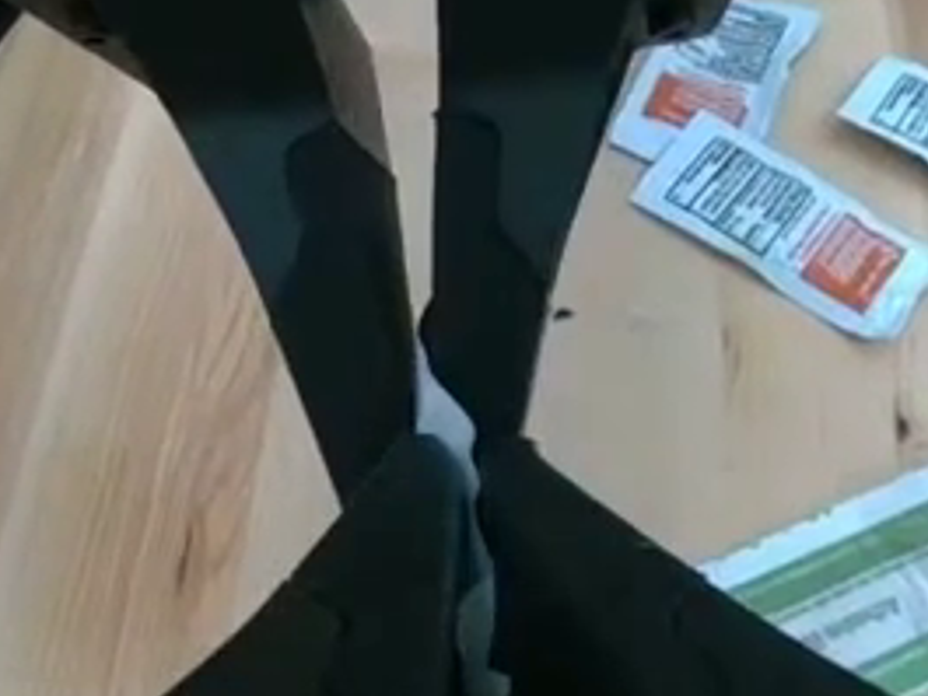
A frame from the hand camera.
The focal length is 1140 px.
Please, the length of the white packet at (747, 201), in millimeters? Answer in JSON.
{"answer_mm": 61}
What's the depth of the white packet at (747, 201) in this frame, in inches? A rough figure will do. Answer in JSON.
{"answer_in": 10}
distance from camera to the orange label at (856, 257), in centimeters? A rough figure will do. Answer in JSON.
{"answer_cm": 24}
